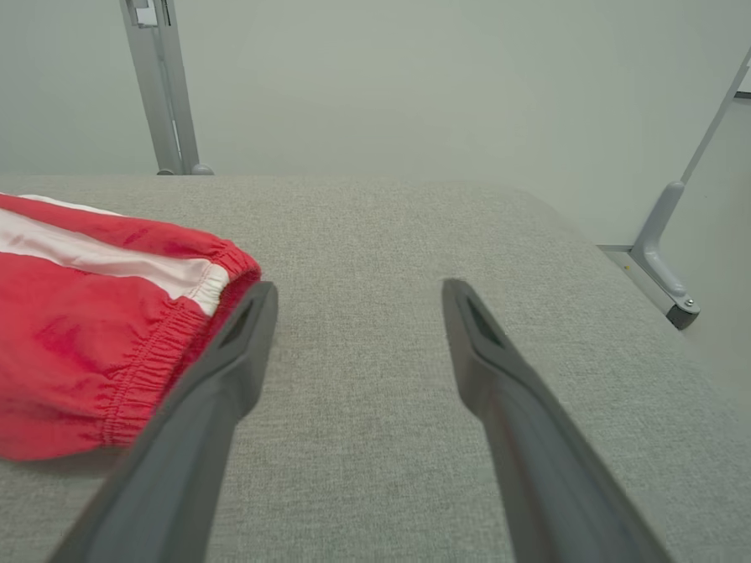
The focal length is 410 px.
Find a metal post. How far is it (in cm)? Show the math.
Location: (155, 69)
Endpoints: (135, 71), (182, 61)
Span in pixels = √((182 − 135)² + (71 − 61)²) = 48 px
True span ≈ 7.1 cm
Depth = focal length × true span / span in pixels = 410 × 7.1 / 48 = 60.6 cm
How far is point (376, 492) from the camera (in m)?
0.193
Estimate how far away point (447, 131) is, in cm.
71.3
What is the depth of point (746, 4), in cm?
61.4
